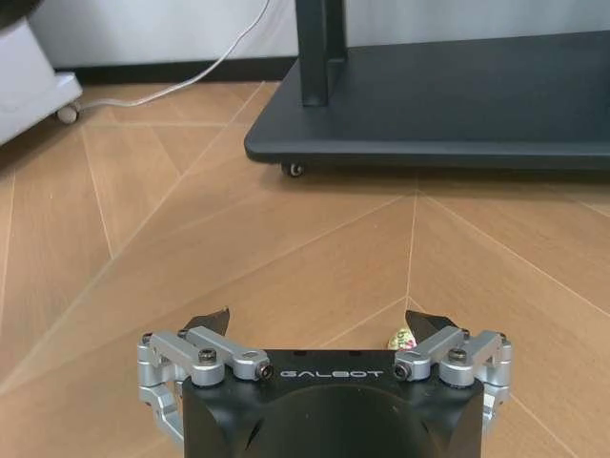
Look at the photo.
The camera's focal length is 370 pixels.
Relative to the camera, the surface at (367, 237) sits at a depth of forty-nine centimetres.
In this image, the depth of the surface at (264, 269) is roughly forty-seven centimetres.
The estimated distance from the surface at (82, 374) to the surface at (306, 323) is twenty-four centimetres.
